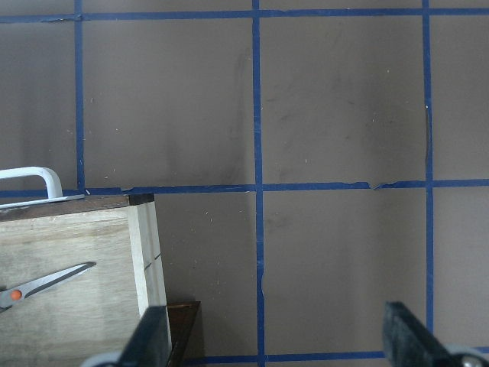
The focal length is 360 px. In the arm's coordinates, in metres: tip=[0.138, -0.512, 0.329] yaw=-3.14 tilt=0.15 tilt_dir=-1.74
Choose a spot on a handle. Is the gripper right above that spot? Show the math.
Handle: pixel (53, 183)
Going straight down, the gripper lands at: (251, 237)
Error right in the picture ≈ -0.201 m
Error up in the picture ≈ 0.071 m
Picture right, in the arm's axes = (cos(yaw), sin(yaw)) = (cos(-3.14), sin(-3.14)) = (-1.000, -0.002)
Picture up, in the arm's axes = (-sin(yaw), cos(yaw)) = (0.002, -1.000)
Move = error right * picture right + error up * picture up = -0.201 * (-1.000, -0.002) + 0.071 * (0.002, -1.000) = (0.201, -0.071) m
Goal = tip + move = (0.138, -0.512) + (0.201, -0.071) = (0.339, -0.583) m
Distance to move = sqrt(0.201^2 + (-0.071)^2) = 0.213 m
Lined up (within 0.02 m)? 0.213 >= 0.02, so no
